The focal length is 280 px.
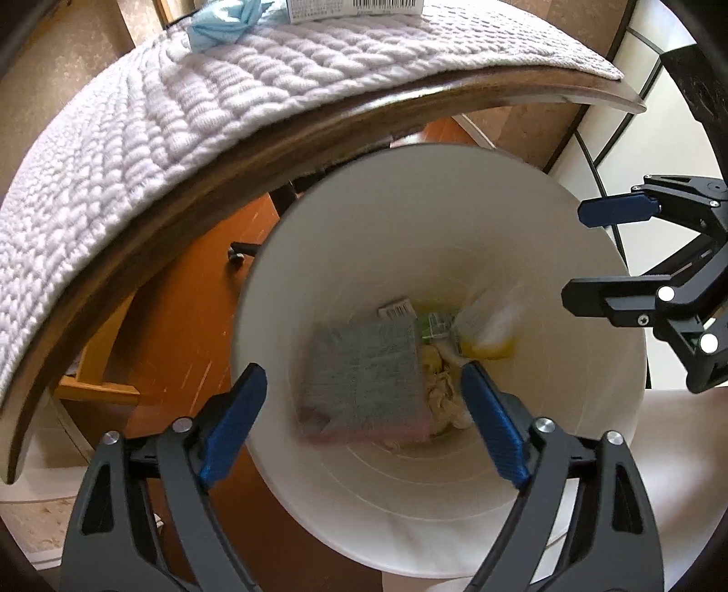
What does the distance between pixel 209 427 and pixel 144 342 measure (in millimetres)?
1085

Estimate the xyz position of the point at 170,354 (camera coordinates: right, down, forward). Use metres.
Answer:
(-0.666, 0.196, 0.811)

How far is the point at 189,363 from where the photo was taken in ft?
2.637

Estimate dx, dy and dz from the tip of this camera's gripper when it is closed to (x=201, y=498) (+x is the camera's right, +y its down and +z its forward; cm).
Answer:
(-3.7, 1.2, -8.5)

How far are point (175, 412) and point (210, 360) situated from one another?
23.4 cm

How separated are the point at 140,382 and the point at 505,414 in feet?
3.703

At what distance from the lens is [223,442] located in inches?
2.69

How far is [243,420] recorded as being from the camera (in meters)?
0.083

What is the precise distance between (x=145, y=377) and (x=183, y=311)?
0.976ft

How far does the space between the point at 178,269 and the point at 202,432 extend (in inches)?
43.60

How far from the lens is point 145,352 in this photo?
2.646 ft

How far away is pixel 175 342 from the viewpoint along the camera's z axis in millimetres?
828

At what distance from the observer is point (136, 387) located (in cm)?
75.5

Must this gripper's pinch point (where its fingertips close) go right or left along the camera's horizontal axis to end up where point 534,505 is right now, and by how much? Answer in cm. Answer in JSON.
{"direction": "right", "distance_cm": 3.6}

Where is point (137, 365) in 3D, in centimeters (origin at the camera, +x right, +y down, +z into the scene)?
(-83.5, 24.9, 78.5)

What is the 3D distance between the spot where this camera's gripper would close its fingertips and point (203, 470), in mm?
87

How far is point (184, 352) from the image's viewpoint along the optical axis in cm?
81.6

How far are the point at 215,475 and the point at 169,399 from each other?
3.187ft

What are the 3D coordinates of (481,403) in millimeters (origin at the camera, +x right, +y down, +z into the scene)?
(42, 36, 87)

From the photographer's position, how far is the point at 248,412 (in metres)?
0.088

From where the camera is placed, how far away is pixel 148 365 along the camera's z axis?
2.588 feet
